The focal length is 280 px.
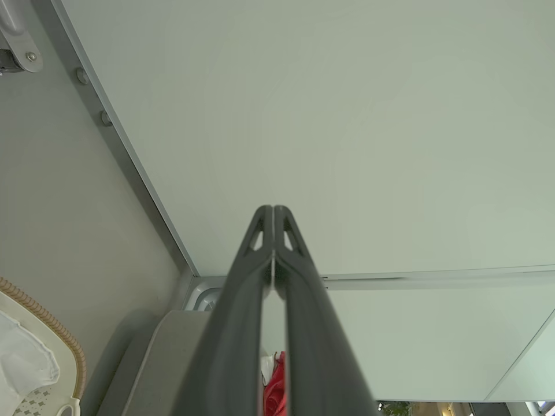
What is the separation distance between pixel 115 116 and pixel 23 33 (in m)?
0.219

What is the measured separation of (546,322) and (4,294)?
1314 mm

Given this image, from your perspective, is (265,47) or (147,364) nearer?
(265,47)

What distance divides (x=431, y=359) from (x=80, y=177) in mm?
1284

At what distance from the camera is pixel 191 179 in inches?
26.42

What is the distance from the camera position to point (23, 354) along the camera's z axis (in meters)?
0.360

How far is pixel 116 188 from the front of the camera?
675 millimetres

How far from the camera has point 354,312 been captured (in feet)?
3.096

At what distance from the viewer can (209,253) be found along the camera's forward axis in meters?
0.828

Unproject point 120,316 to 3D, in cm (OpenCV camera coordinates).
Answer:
(-37.7, 26.3, 65.9)

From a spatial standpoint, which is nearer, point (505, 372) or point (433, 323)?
point (433, 323)

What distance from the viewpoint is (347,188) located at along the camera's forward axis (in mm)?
653

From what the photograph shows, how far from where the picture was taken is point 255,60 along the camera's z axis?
0.498 m

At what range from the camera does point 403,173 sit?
0.615 meters

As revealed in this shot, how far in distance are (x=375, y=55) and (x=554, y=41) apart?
275 mm

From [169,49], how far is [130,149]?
0.837ft

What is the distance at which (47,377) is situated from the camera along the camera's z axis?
38.1 centimetres

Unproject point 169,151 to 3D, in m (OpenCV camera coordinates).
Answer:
(-0.248, -0.131, 0.629)

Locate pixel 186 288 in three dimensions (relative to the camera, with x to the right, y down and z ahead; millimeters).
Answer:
(-316, 279, 972)

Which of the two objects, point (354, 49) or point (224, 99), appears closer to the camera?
point (354, 49)

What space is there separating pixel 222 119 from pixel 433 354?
110.3 cm

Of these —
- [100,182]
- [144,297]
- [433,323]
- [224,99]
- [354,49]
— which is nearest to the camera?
[354,49]

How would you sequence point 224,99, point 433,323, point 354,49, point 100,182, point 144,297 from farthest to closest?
1. point 433,323
2. point 144,297
3. point 100,182
4. point 224,99
5. point 354,49
